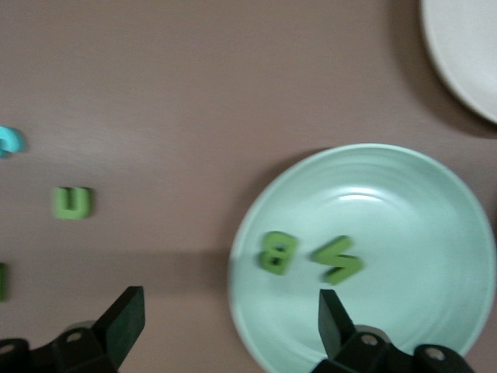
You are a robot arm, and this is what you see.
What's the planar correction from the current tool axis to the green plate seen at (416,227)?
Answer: 141 mm right, 26 mm up
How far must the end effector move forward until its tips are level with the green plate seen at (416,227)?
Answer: 74 mm
